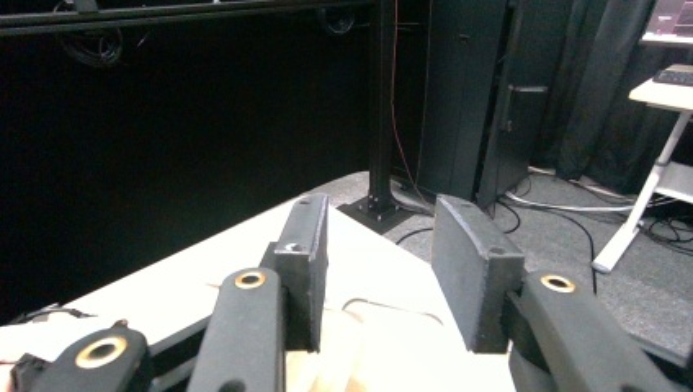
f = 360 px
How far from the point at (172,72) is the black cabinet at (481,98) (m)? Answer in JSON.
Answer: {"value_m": 1.13}
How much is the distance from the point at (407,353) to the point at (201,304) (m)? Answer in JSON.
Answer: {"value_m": 0.32}
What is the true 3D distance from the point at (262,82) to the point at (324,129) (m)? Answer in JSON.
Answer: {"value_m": 0.40}
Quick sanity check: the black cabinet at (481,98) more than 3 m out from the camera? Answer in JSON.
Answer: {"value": false}
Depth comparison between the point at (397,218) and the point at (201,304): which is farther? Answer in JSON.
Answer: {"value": "point at (397,218)"}
